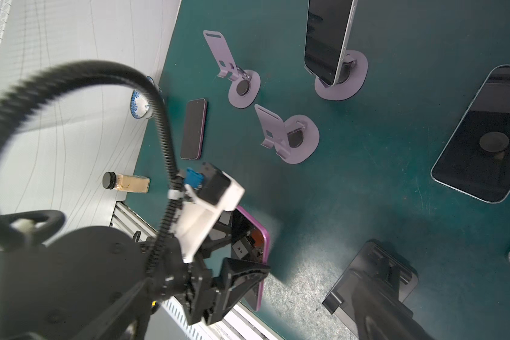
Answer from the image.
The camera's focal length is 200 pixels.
When the lilac round-based phone stand at pixel 336,92 and the silver phone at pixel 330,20 are compared, the object farther from the robot's fingertips is the lilac round-based phone stand.
Direction to move the gripper sideways, away from the lavender phone stand at pixel 293,135: left.
Toward the silver phone, the lavender phone stand at pixel 293,135 must move in the image in this vertical direction: up.
